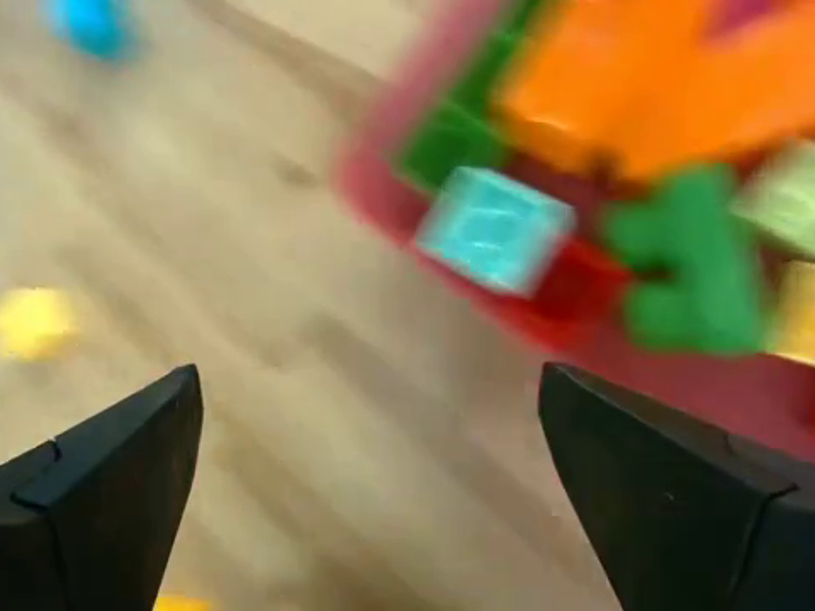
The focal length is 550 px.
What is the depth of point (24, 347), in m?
0.309
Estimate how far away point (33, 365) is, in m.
0.332
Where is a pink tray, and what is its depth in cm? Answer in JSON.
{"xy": [785, 404], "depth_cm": 19.6}
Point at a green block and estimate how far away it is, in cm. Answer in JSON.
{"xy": [676, 235], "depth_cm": 18.1}
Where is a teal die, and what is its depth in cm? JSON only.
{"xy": [498, 226], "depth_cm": 17.8}
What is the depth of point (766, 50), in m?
0.173
